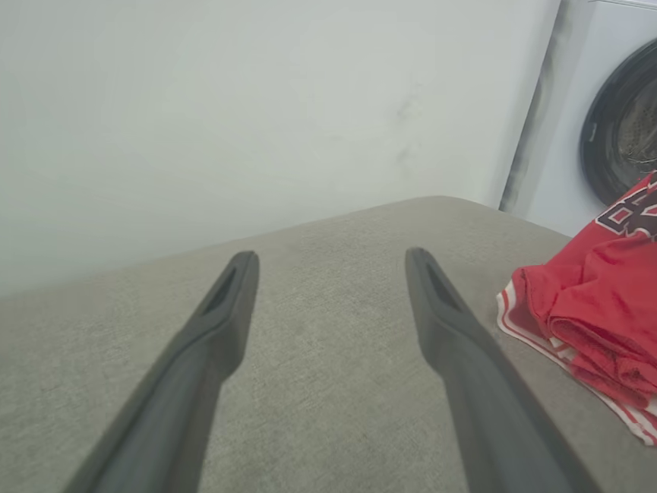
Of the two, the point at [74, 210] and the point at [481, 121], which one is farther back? point at [481, 121]
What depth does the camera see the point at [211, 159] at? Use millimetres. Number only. 550
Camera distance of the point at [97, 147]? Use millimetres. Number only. 457
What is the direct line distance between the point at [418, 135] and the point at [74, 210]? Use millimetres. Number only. 641
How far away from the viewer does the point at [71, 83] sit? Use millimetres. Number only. 417
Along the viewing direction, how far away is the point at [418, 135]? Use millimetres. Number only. 802
